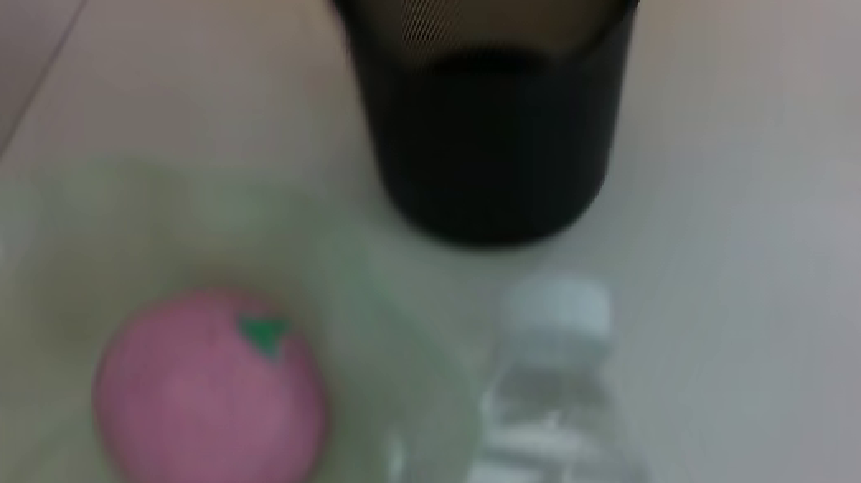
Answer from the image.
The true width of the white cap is 3.0 centimeters.
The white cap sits 27.6 centimeters from the camera.
